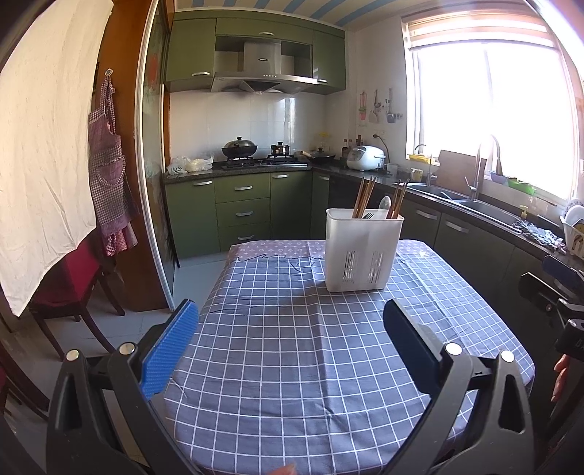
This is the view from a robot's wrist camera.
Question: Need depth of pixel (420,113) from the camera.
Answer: about 143 centimeters

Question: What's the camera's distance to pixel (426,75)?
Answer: about 123 centimeters

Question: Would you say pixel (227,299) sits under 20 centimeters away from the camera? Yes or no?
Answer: no

